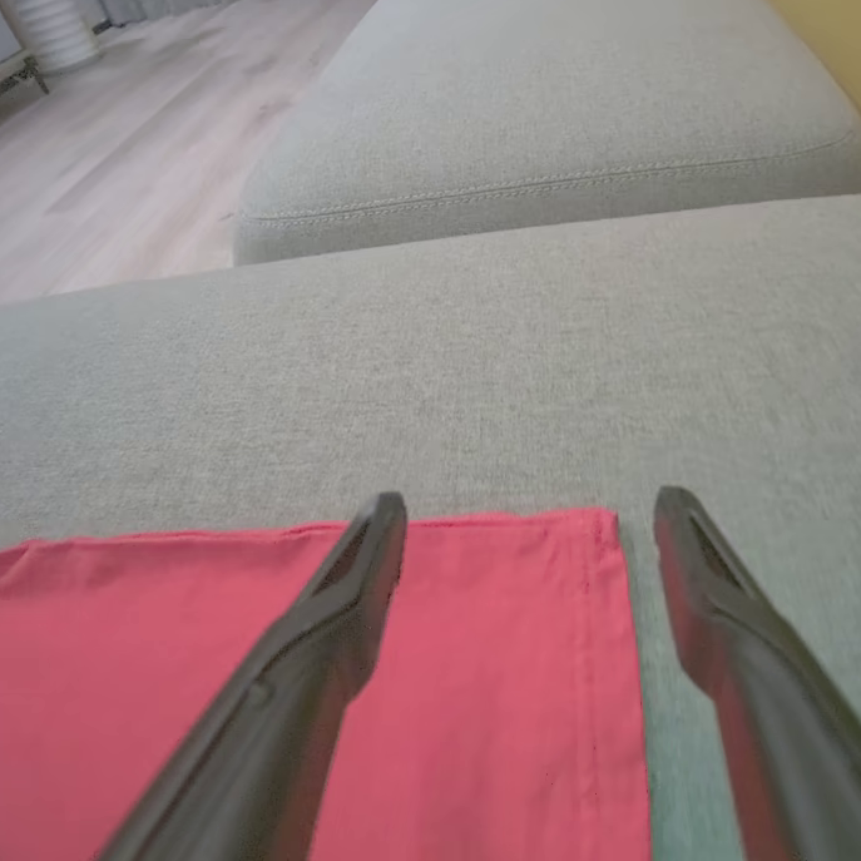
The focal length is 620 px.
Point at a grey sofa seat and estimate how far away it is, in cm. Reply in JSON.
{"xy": [545, 92], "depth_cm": 52.2}
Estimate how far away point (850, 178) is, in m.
0.472
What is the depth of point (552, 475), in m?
0.216
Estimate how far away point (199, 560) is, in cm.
20.7
